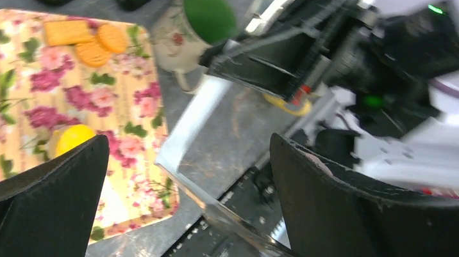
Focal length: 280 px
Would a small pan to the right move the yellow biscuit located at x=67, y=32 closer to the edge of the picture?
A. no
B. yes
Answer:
B. yes
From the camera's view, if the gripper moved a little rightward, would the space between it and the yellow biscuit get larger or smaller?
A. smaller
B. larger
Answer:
B. larger
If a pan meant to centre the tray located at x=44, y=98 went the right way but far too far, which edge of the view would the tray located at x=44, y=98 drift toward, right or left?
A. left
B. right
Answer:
B. right
